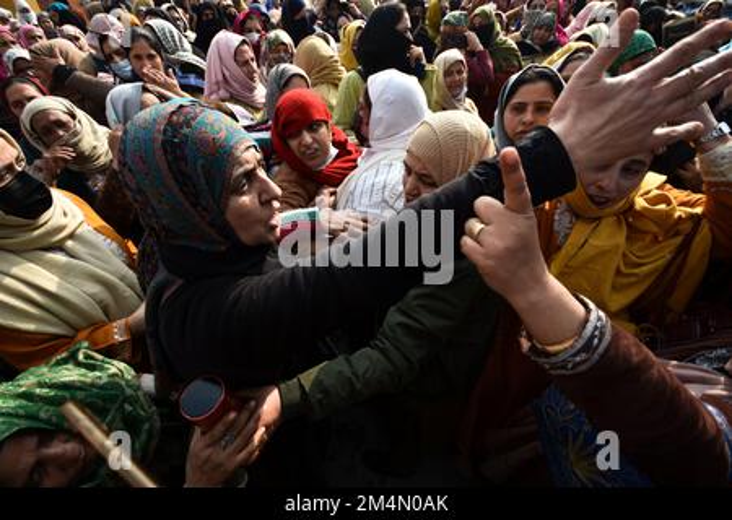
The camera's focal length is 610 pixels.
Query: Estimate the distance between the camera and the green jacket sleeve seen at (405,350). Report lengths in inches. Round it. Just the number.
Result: 42
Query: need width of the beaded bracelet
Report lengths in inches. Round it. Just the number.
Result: 3
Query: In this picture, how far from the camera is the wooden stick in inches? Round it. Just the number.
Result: 30
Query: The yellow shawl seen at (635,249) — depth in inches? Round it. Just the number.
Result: 52
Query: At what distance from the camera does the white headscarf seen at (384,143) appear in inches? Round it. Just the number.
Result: 73
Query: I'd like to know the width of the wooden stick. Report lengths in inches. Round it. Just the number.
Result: 1
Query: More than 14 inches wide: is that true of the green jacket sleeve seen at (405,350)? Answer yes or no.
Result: no
